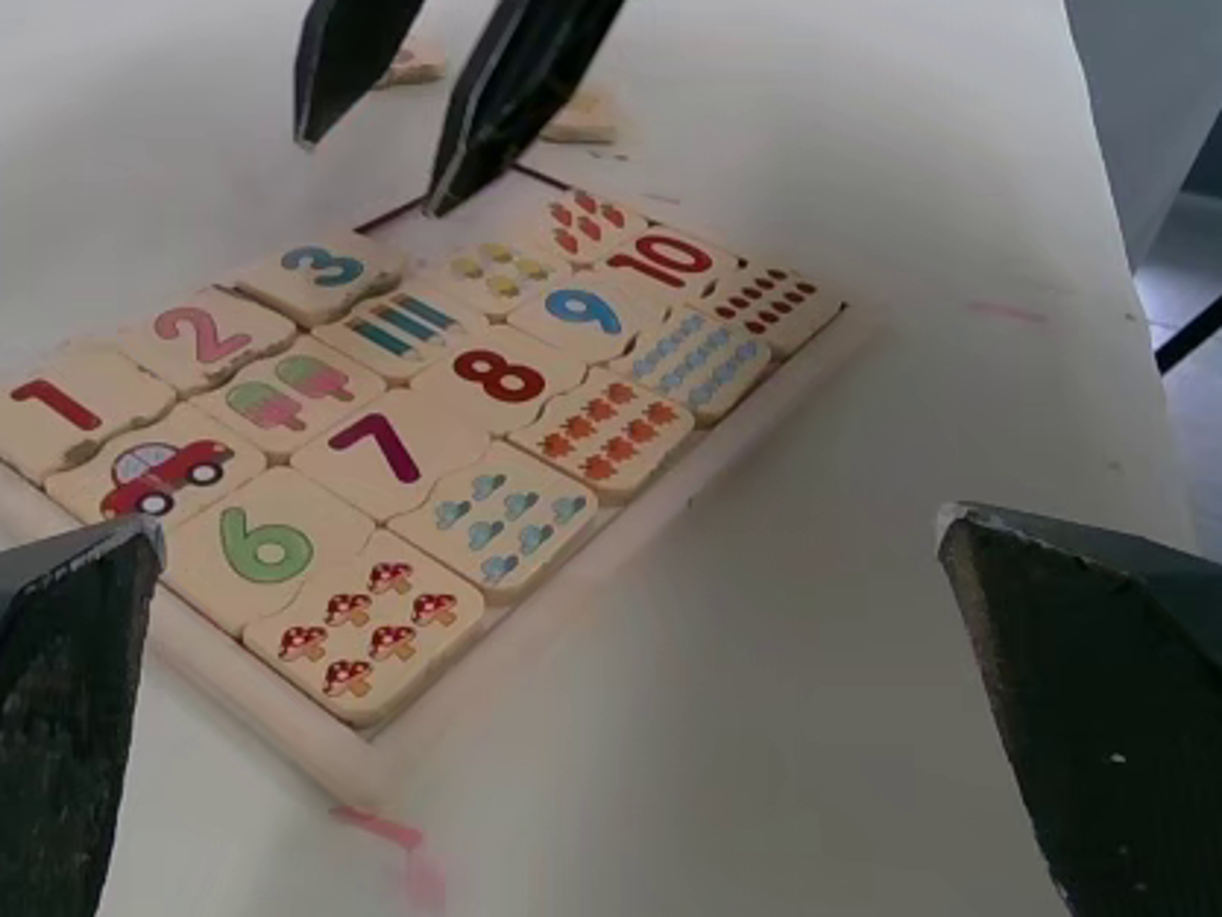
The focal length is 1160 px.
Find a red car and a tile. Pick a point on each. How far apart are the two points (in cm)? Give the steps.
Red car: pixel (147, 476), depth ≈ 22.5 cm
Tile: pixel (83, 394), depth ≈ 24.2 cm
Gap in the image plane ≈ 2.4 cm
Depth gap = 24.2 - 22.5 = 1.7 cm
Distance = sqrt(gap in the image plane^2 + depth gap^2) = sqrt(2.4^2 + 1.7^2) = 2.9 cm
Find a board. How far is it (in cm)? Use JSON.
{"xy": [397, 481], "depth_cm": 22.9}
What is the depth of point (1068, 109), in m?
0.427
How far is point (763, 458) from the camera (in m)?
0.250
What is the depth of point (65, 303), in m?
0.275
